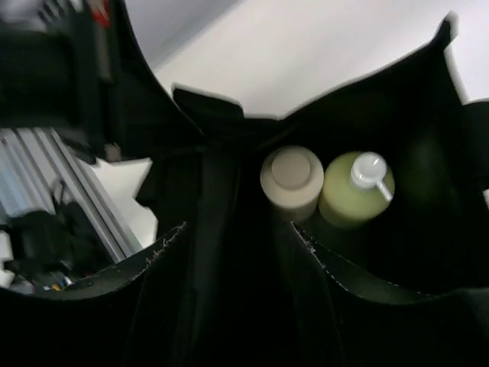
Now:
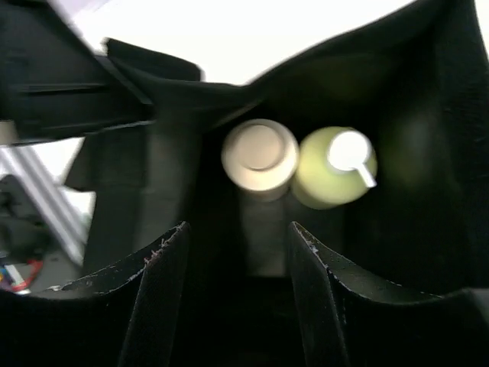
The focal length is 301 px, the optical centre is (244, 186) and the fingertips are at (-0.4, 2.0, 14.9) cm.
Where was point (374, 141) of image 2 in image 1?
[390, 163]
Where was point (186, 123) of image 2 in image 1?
[232, 148]
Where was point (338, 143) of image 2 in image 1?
[359, 163]
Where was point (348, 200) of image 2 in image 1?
[371, 216]
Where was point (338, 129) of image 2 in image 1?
[359, 153]
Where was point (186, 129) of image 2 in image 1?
[232, 153]
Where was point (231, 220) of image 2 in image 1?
[265, 238]
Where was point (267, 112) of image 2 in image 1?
[298, 139]
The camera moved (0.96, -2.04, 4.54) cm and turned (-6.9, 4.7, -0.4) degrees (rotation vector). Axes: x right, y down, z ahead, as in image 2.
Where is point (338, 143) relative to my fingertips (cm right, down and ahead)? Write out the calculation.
Same point in image 1: (359, 163)
Lens distortion: small
Without the rotation = (359, 163) rotated by (6.9, -4.7, 0.4) degrees = (333, 128)
Shift in y = 128 - 143 = -15 px
Pixels from centre = 128 - 186 = -58 px
Depth = (focal length * move down - pixels from centre * move ahead) / shift = (301 * (-2.04) - (-58) * 4.54) / (-15) = (-614.04 - (-263.32)) / (-15) = -350.72 / (-15) = 23.4 cm
Right of the camera = (x - centre x) * depth / focal length = (338 - 244) * 23.4 / 301 = 7.3 cm
Down from the camera = (y - centre y) * depth / focal length = (143 - 186) * 23.4 / 301 = -3.3 cm
From the fingertips = (right, down, depth) - fingertips = (7.3, -3.3, 23.4) - (-0.4, 2.0, 14.9) = (7.7, -5.3, 8.5) cm
Between the fingers? no
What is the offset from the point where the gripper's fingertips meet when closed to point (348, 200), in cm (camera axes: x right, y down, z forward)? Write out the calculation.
Same point in image 1: (371, 216)
Lens distortion: small
Without the rotation = (371, 216) rotated by (6.9, -4.7, 0.4) degrees = (342, 180)
Shift in y = 180 - 200 = -20 px
Pixels from centre = 180 - 186 = -6 px
Depth = (focal length * move down - pixels from centre * move ahead) / shift = (301 * (-2.04) - (-6) * 4.54) / (-20) = (-614.04 - (-27.24)) / (-20) = -586.8 / (-20) = 29.3 cm
Right of the camera = (x - centre x) * depth / focal length = (348 - 244) * 29.3 / 301 = 10.1 cm
Down from the camera = (y - centre y) * depth / focal length = (200 - 186) * 29.3 / 301 = 1.4 cm
From the fingertips = (right, down, depth) - fingertips = (10.1, 1.4, 29.3) - (-0.4, 2.0, 14.9) = (10.5, -0.6, 14.4) cm
Between the fingers? no
